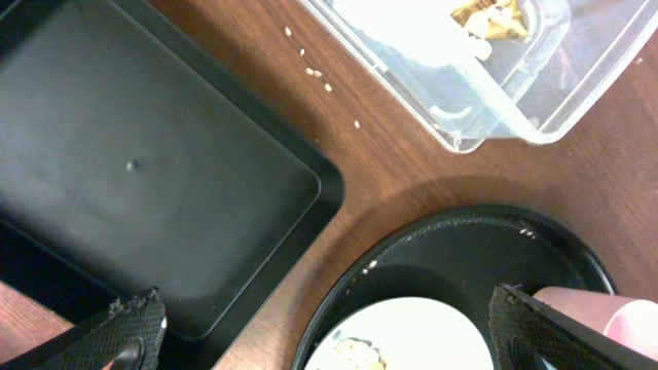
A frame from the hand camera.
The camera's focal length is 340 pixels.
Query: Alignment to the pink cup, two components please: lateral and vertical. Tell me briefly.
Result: Jog 23.7 cm to the right and 14.1 cm down.
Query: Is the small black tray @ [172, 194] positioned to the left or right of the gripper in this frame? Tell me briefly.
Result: It's left for the small black tray @ [172, 194].
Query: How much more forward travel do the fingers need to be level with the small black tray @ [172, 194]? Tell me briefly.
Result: It's 15.4 cm.
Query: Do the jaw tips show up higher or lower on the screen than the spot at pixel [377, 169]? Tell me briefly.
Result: The jaw tips are lower in the picture.
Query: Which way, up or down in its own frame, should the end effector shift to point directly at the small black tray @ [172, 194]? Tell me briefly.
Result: Move down.
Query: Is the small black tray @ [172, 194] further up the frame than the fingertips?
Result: Yes.
